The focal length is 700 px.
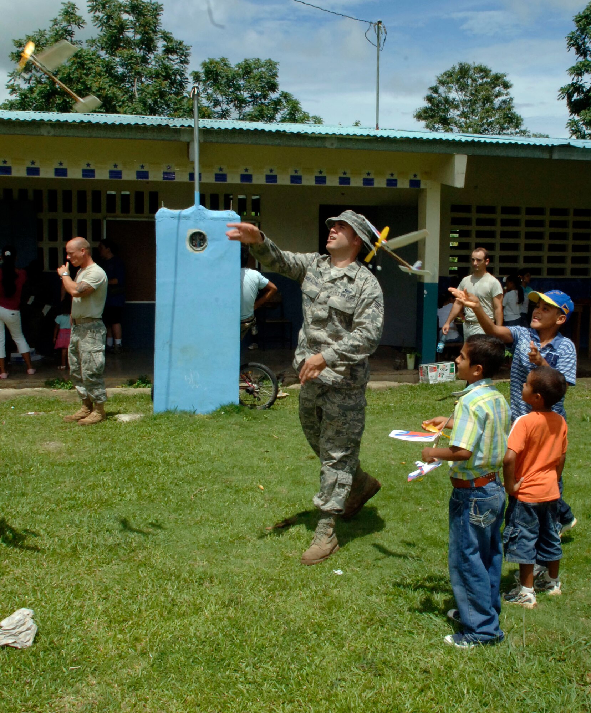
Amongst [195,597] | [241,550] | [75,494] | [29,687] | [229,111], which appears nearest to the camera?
[29,687]

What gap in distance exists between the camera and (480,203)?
41.5ft

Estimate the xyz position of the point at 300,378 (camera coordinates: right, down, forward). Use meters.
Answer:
(0.03, 0.12, 3.72)

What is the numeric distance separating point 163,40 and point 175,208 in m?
10.8

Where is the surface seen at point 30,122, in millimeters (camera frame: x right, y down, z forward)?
(-3042, -2692, 7984)

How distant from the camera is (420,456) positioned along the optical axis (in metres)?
6.29

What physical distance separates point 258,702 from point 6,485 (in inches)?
122

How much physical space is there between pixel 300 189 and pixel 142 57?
441 inches

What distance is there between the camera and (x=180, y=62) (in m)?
20.8

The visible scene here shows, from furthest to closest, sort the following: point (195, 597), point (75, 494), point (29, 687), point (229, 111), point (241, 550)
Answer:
point (229, 111), point (75, 494), point (241, 550), point (195, 597), point (29, 687)

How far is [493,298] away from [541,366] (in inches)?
163

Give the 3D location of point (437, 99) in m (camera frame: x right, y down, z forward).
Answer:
(6.23, -11.28, 30.53)

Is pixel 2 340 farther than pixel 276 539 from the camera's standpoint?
Yes

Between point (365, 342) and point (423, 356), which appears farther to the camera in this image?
point (423, 356)

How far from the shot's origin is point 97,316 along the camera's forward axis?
22.3ft

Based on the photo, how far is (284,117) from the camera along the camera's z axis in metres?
23.7

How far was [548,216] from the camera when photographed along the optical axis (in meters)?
12.9

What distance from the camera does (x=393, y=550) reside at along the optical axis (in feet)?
13.4

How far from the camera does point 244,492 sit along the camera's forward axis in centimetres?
503

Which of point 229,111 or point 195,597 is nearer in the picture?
point 195,597

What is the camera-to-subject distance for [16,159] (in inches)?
362

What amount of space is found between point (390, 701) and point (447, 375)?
7304 millimetres

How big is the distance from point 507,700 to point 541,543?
1.04 meters
